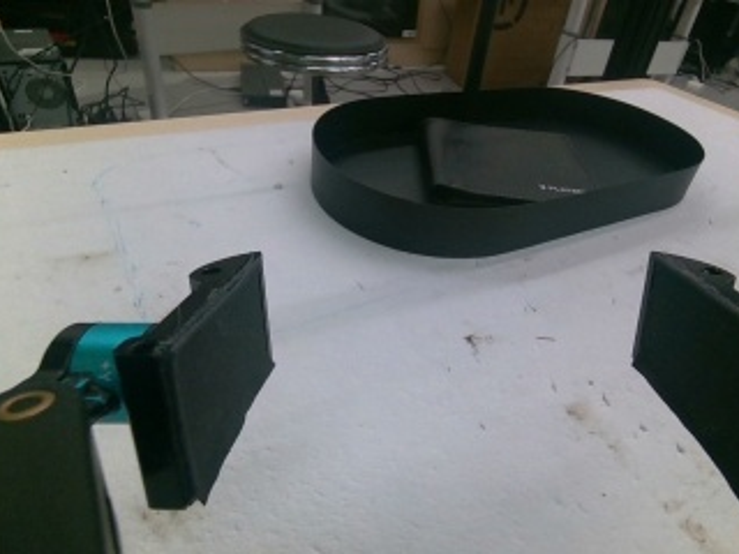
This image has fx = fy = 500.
Tell me how far into the scene the surface at x=352, y=123 sits, measured from the camera. Report lengths in mm. 338
From the camera, how far is the surface at x=638, y=280? Report lengths in mm. 263
Which one is closer up, the surface at x=670, y=141 or the surface at x=444, y=294? surface at x=444, y=294
Where along the depth axis is the surface at x=372, y=118, counting from the camera? Report lengths in mm. 347
I want to know how far the surface at x=15, y=91 is from the camera. Report lengths in mm. 1325
The surface at x=493, y=102 is how far from the camera? Report lengths in mm. 386
